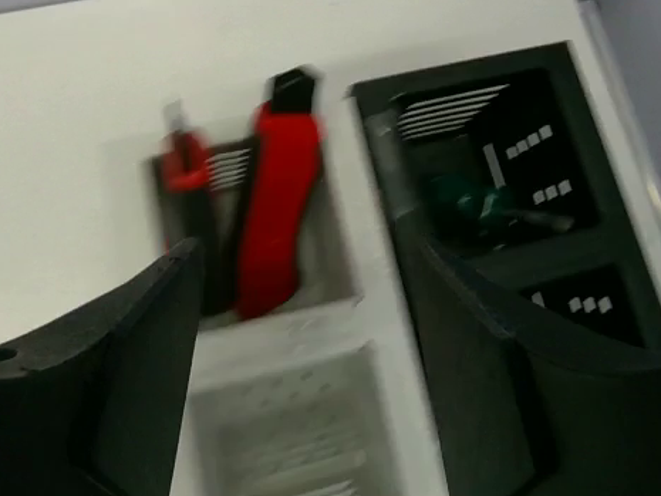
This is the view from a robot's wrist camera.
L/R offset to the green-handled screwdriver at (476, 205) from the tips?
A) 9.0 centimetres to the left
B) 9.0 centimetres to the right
B)
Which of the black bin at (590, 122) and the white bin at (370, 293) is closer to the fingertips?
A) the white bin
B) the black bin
A)
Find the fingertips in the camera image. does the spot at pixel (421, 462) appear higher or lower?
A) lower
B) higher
A)
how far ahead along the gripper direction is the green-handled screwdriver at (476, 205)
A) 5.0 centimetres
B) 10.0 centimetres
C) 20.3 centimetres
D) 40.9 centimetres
B)
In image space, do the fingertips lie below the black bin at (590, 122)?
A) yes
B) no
A)
